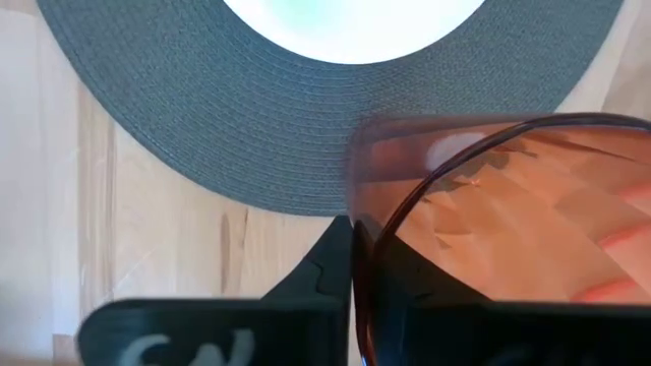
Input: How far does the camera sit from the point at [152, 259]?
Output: 0.199 m
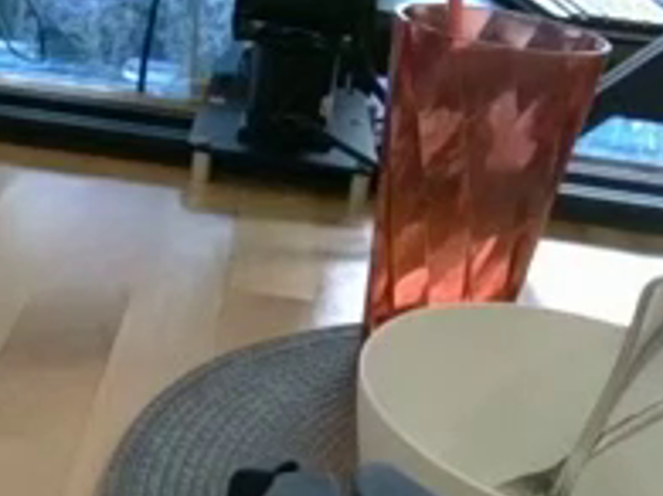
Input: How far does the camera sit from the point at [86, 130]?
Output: 0.729 m
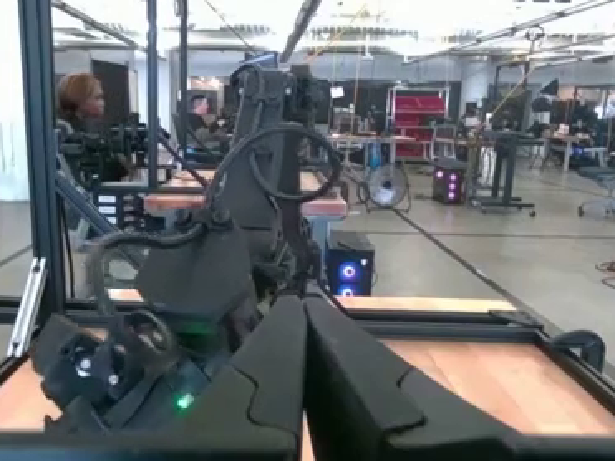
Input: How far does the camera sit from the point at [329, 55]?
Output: 4.711 m
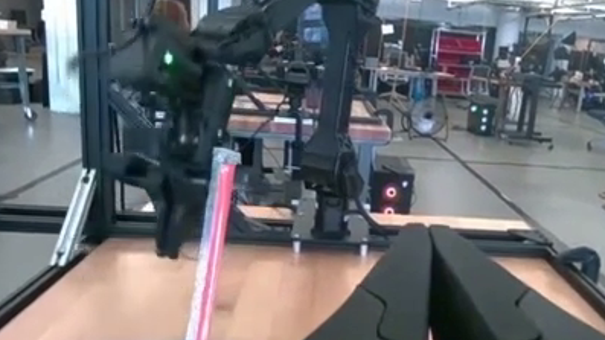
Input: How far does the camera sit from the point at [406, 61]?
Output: 4.710 m
